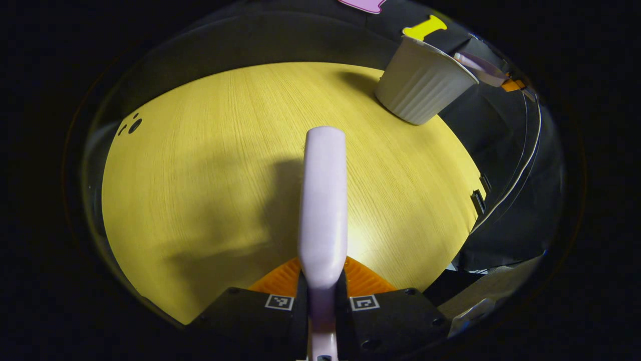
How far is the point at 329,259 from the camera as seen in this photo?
0.303ft

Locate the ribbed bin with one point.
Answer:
[420, 87]

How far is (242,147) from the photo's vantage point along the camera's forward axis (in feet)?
0.61

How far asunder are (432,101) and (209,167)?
39.3 centimetres

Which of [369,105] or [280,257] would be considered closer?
[280,257]

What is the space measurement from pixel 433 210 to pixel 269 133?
0.967 feet

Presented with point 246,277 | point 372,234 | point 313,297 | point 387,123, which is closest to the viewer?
point 313,297

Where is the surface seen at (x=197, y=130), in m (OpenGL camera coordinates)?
(-0.186, 0.091, -0.178)

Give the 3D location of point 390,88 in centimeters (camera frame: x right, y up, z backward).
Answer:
(14.5, 21.8, -25.2)

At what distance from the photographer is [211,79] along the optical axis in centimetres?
22.2

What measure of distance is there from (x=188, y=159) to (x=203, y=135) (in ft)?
0.15

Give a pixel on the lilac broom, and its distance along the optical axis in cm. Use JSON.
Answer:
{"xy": [323, 200], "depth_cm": 10.5}

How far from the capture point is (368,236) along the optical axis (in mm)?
181

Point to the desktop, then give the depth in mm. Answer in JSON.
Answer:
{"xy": [200, 165], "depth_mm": 166}

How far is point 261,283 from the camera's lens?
0.266ft

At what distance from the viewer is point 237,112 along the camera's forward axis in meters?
0.20

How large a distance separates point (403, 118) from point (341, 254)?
0.33m

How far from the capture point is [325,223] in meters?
0.10

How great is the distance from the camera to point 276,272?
0.10 metres

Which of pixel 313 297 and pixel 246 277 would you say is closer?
pixel 313 297
